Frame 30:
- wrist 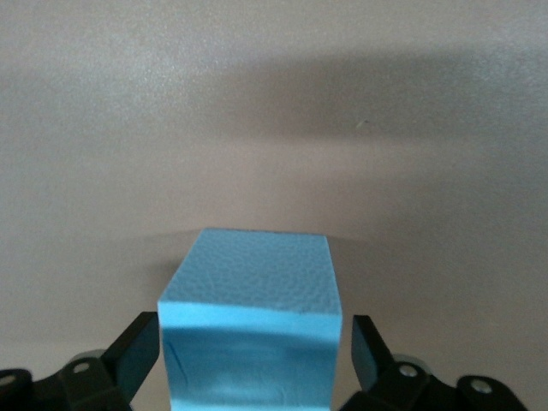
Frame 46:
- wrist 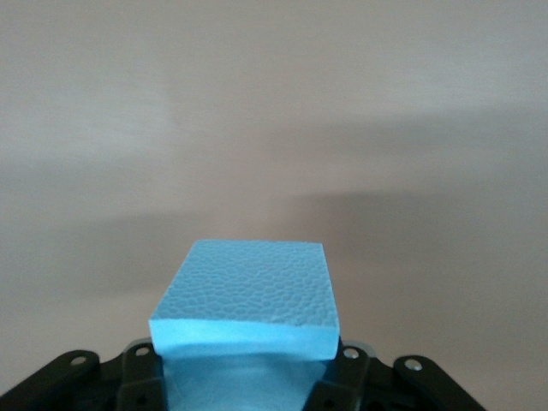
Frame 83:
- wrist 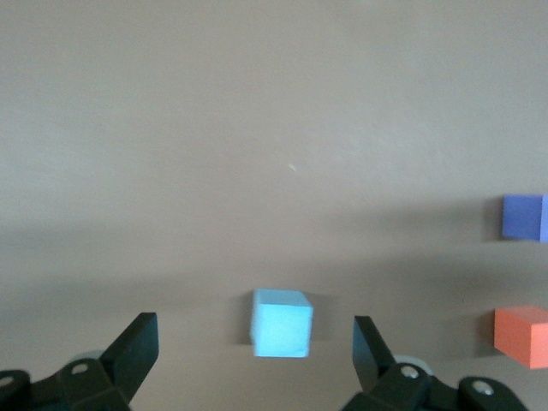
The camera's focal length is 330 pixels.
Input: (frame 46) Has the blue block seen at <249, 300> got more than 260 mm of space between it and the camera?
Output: No
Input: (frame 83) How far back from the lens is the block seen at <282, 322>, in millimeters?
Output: About 361 mm
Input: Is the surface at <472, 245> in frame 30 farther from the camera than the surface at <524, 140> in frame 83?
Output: No
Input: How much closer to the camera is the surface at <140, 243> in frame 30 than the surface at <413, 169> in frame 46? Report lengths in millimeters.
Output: 137 mm
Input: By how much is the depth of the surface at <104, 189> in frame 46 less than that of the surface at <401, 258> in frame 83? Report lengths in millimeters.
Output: 146 mm
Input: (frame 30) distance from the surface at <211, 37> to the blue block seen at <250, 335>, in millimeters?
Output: About 109 mm
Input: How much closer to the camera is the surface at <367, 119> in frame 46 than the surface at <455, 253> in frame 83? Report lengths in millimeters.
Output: 164 mm
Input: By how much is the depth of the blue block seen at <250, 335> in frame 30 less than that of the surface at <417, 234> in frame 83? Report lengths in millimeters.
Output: 331 mm
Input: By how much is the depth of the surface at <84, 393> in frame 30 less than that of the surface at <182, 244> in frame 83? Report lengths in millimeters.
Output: 304 mm
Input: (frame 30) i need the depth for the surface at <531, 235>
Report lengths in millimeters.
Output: About 146 mm
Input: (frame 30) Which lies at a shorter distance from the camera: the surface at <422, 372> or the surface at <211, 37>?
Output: The surface at <422, 372>
